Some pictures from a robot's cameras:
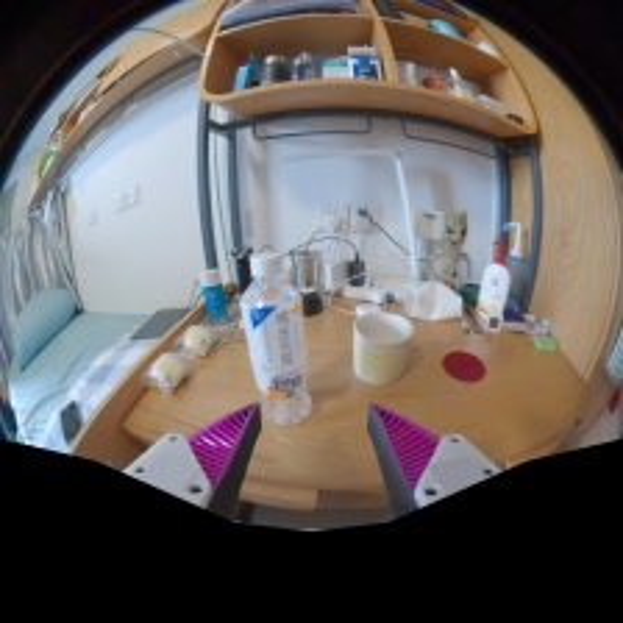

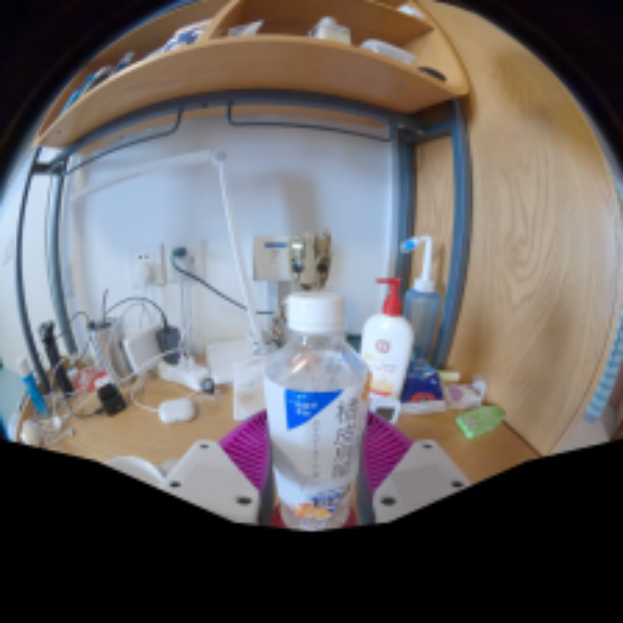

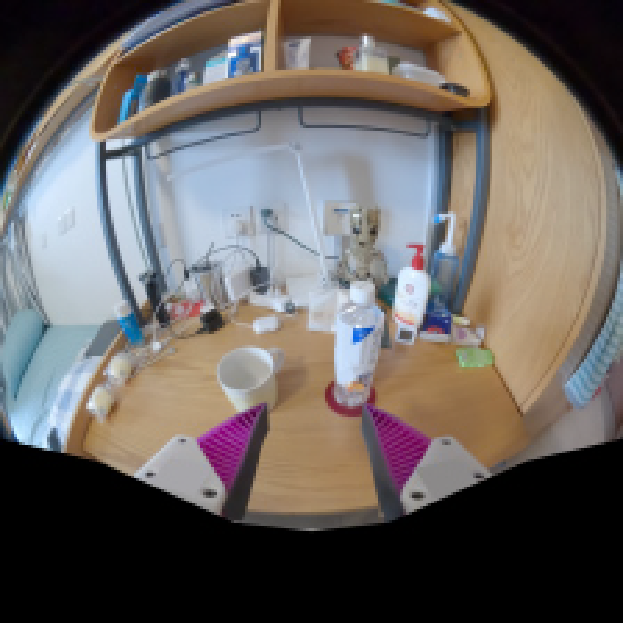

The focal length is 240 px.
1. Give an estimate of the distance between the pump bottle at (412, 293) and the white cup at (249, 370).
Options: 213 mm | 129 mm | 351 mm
351 mm
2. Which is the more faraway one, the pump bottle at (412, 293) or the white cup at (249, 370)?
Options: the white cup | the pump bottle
the pump bottle
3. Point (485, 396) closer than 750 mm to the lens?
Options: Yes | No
Yes
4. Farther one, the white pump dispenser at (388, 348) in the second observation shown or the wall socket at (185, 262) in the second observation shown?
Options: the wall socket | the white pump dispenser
the wall socket
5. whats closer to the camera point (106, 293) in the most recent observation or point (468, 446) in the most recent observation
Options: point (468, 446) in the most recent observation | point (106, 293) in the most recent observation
point (468, 446) in the most recent observation
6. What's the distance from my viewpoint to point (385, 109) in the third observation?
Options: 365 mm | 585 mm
365 mm
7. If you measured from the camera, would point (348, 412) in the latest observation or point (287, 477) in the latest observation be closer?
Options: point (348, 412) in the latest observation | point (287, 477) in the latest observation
point (287, 477) in the latest observation
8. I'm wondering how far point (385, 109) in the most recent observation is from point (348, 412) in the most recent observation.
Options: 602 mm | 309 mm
602 mm
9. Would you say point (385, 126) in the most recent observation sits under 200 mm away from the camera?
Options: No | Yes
No
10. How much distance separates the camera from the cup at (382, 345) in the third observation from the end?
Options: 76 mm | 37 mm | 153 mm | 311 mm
311 mm
